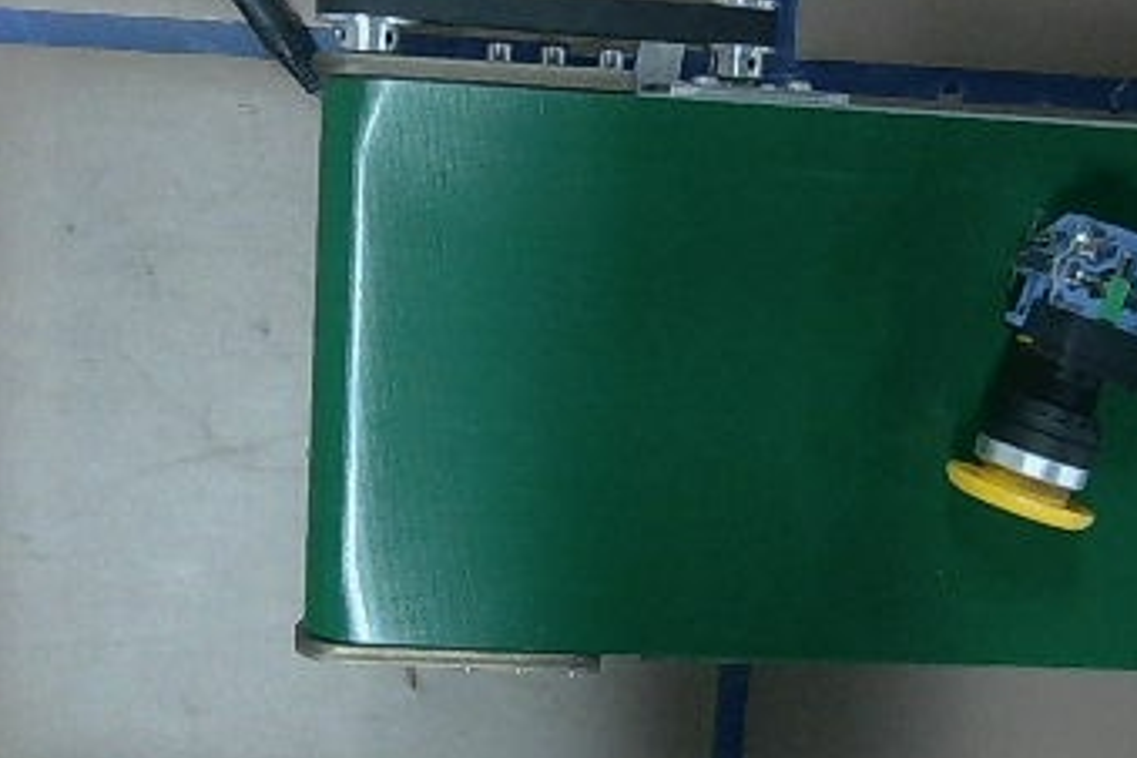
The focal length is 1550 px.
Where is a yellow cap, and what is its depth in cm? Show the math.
Position in the image: (984, 481)
Endpoints: (948, 472), (1091, 519)
Size in pixels = √((1091 − 948)² + (519 − 472)²) = 151 px
Actual size ≈ 3.8 cm
Depth = focal length × actual size ÷ size in pixels = 1550 × 3.8 ÷ 151 = 39.0 cm
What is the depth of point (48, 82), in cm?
45.3
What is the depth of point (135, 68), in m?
0.45
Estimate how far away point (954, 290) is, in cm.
40.7
